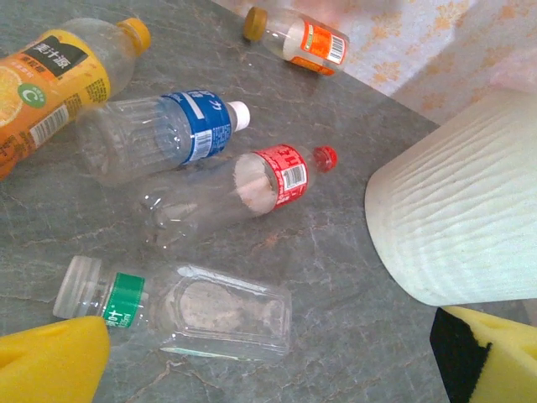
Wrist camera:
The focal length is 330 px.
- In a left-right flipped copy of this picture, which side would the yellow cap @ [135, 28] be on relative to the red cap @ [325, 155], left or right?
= right
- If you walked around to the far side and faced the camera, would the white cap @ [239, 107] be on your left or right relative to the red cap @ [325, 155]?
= right
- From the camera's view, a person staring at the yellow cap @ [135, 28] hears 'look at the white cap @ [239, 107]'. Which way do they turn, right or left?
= right
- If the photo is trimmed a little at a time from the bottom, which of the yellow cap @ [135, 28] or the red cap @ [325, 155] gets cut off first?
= the red cap
